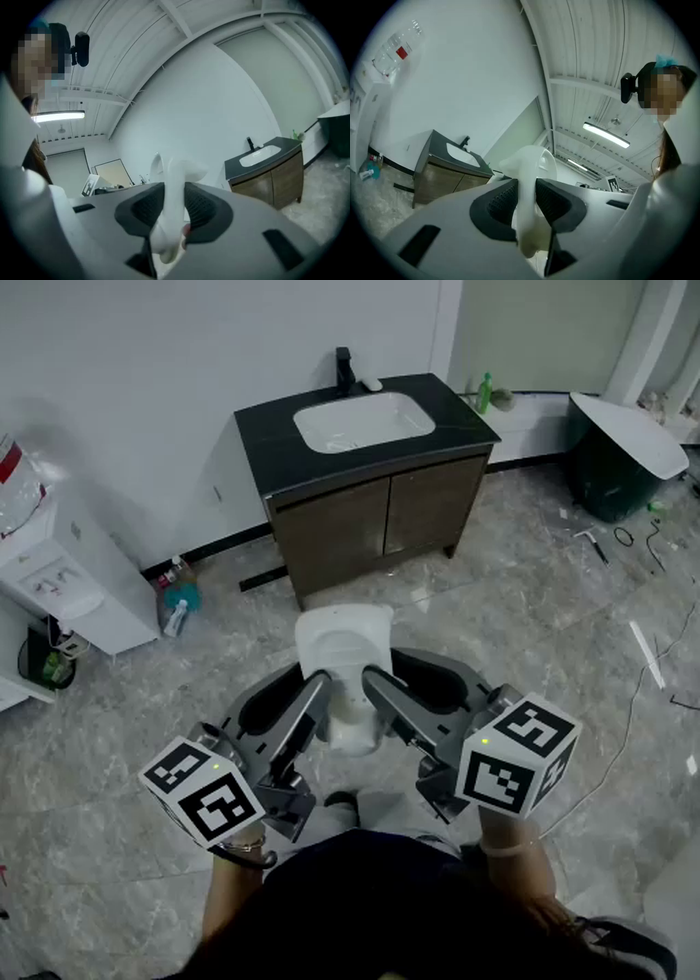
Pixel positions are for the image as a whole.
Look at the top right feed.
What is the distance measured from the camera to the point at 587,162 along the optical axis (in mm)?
3493

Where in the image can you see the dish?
[530, 180]

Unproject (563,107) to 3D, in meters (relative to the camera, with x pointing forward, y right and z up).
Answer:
(2.065, 1.056, 0.859)

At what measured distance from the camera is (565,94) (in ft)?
5.566

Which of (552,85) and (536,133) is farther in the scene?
(536,133)

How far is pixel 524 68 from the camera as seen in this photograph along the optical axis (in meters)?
1.107

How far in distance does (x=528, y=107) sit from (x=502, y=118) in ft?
2.820

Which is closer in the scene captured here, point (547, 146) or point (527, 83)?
point (527, 83)

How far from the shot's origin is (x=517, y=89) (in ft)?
4.006

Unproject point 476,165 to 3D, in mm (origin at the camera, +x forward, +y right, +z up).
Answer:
(849, -564, -302)

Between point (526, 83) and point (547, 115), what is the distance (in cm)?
129.2

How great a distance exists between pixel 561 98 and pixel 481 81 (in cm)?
181.5

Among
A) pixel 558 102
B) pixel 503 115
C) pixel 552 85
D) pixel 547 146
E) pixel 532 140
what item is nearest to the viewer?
pixel 503 115

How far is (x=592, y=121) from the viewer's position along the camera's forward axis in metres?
1.742

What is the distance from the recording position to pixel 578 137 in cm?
256.2

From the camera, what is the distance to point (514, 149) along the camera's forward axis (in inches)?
84.13

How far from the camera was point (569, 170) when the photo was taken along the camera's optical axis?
459.8 cm

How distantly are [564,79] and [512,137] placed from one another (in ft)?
5.345
